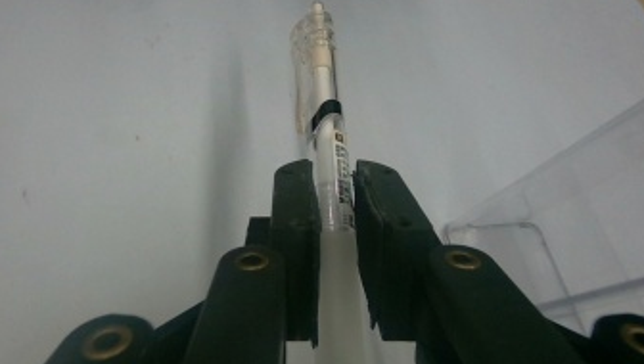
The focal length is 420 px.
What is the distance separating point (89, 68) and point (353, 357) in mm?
156

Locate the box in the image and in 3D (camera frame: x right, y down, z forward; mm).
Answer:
[620,192], at (83, 3, 121)

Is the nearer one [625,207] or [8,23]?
[625,207]

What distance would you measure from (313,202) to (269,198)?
3.23 inches

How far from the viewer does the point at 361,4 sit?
24.9 cm

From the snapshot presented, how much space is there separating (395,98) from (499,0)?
0.508 ft

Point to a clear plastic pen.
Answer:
(319, 77)

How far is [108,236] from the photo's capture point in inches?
5.40

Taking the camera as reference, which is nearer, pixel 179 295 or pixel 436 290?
pixel 436 290

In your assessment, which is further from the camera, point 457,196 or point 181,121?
point 457,196

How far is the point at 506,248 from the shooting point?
15.8 cm

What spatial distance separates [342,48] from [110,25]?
0.115 m

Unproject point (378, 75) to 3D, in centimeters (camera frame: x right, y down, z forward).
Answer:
(3.0, -5.7, 22.3)

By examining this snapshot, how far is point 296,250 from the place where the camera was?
0.075m

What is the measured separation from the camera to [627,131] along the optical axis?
118 mm

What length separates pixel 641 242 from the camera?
11.6cm

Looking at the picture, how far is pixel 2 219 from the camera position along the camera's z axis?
0.421ft

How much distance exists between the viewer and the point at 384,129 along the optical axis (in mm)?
206

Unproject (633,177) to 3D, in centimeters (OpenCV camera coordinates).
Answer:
(8.4, -0.1, 11.7)
